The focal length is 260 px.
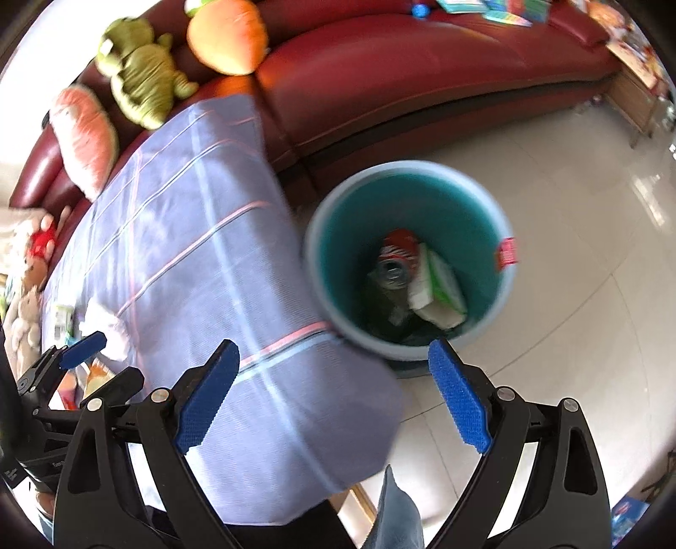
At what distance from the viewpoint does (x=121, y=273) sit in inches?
11.59

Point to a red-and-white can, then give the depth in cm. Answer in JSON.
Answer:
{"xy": [397, 249], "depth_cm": 37.2}

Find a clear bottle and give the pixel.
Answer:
(391, 275)

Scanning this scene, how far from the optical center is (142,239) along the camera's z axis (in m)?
0.30

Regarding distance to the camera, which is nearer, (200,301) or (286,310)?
(286,310)

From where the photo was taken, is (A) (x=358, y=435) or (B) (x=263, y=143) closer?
(A) (x=358, y=435)

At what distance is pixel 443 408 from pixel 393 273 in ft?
1.40

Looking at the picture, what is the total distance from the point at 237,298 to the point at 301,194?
19.62 inches

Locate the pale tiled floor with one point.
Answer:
(571, 237)

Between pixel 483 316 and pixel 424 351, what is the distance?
0.230ft

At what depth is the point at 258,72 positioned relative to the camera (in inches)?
22.54

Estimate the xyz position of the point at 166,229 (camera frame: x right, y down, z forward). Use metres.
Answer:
(-0.219, -0.056, 0.287)

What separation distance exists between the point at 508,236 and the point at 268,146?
444mm

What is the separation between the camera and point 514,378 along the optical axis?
51.0 centimetres

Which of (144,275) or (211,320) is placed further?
(144,275)

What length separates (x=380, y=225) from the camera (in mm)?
388

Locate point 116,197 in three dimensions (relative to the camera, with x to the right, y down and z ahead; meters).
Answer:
(-0.470, -0.164, 0.398)

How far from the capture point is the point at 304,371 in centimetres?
18.3

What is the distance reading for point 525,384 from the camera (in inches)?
19.38

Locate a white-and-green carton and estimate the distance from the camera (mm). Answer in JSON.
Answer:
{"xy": [437, 287], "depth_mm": 325}

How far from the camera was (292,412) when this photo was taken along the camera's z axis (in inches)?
6.81
